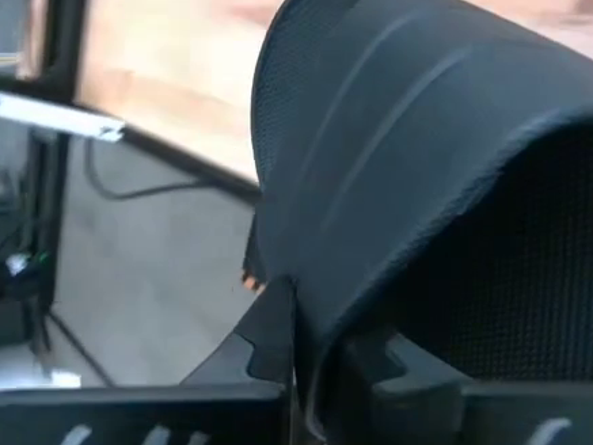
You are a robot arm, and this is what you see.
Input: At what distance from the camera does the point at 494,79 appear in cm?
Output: 8.4 cm
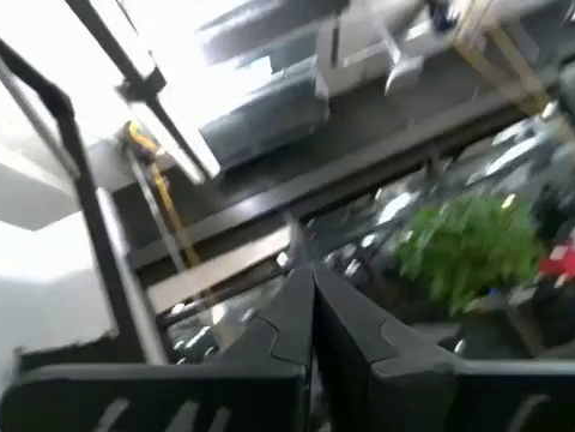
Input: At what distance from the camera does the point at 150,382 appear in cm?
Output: 3.4 cm
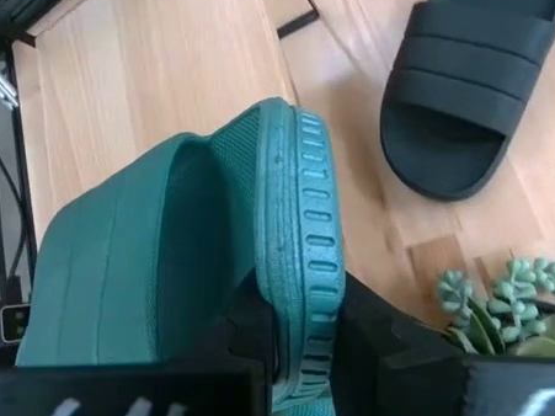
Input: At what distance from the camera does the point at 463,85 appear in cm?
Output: 26.3 cm
